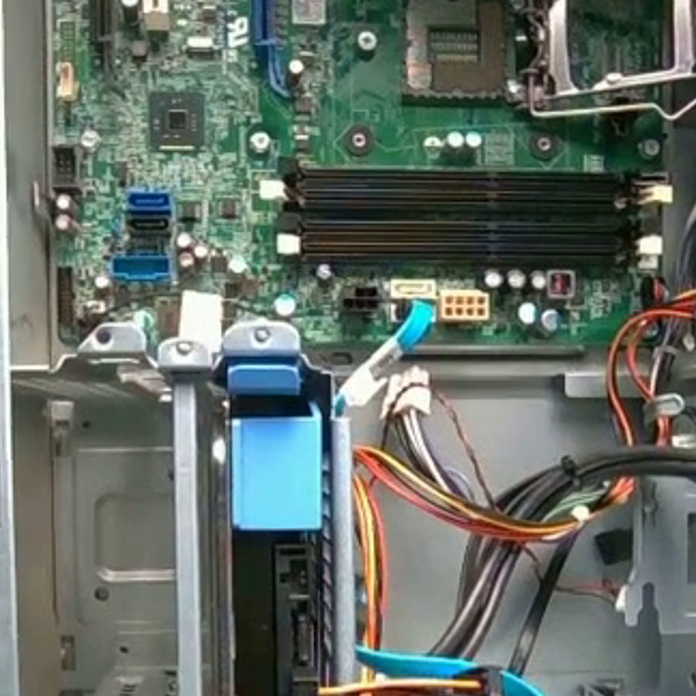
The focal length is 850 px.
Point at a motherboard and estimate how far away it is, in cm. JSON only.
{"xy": [301, 138], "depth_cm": 33.6}
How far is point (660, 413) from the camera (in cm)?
31.7
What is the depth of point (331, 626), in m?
0.211
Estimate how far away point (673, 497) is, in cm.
30.9
